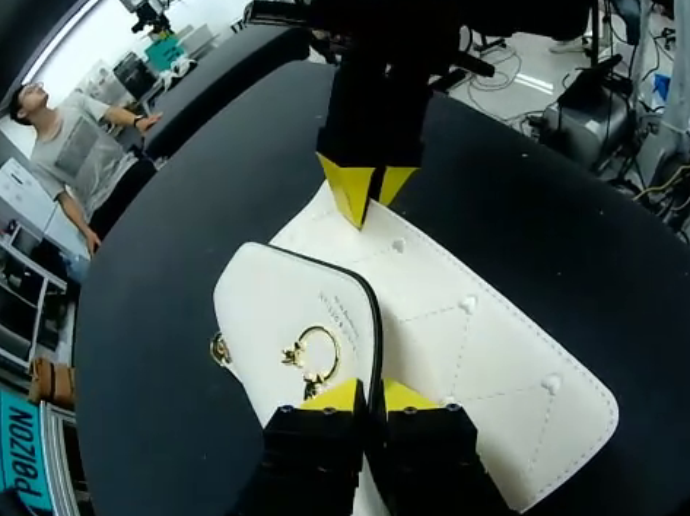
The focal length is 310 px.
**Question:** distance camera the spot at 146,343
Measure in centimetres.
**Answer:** The depth is 29.5 centimetres.

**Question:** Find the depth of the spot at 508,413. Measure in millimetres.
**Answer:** I'd say 98 millimetres.

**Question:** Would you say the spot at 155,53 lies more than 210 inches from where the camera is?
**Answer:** no

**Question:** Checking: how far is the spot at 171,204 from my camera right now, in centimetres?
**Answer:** That's 43.5 centimetres.

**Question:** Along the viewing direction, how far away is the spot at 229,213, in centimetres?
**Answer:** The spot at 229,213 sits about 33.2 centimetres away.

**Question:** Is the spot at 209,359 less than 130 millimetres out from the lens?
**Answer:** no

